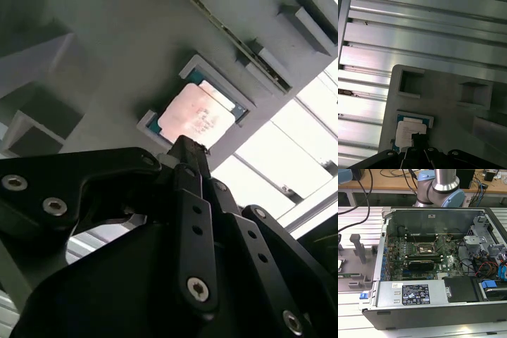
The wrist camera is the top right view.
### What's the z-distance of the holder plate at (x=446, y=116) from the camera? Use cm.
Somewhere near 22.2 cm.

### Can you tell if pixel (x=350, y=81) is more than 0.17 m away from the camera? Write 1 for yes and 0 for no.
1

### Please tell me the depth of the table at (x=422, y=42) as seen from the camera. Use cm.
23.1 cm.

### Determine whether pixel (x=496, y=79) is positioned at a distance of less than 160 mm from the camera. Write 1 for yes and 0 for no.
0

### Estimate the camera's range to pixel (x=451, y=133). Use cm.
Maybe 22.2 cm.

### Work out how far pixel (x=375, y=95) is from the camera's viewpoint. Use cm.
The camera is 22.0 cm from pixel (x=375, y=95).

